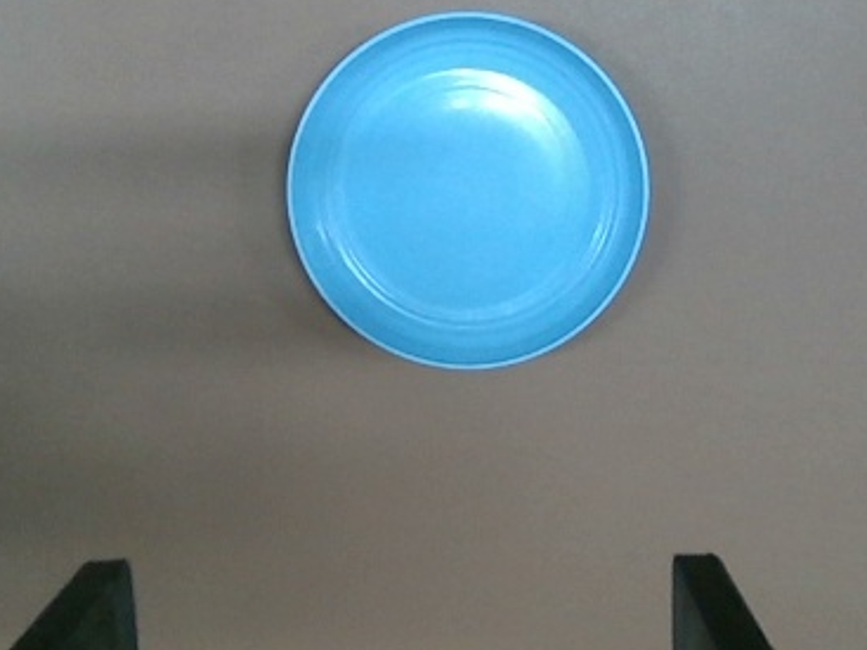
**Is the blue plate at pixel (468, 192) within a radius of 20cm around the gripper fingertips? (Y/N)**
N.

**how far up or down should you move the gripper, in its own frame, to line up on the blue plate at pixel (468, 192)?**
Up 4.2cm.

